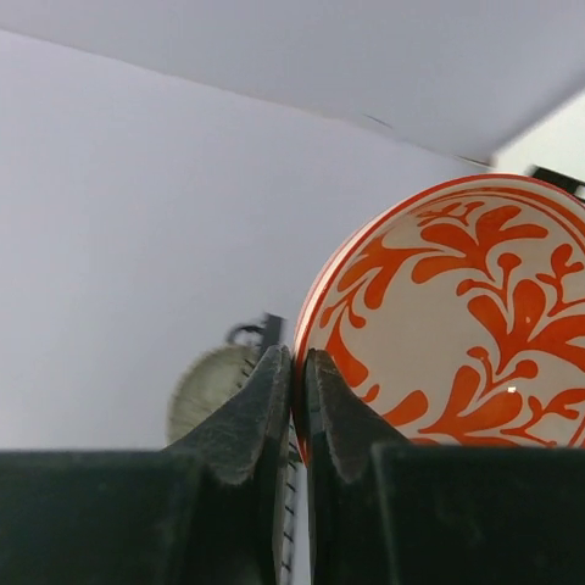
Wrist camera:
the red-orange-and-white patterned bowl located at (466, 316) left/right from fingers:
right: 0.052 m
the red-orange-and-white patterned bowl located at (466, 316) forward separation from the gripper tips along the tool axis:
0.019 m
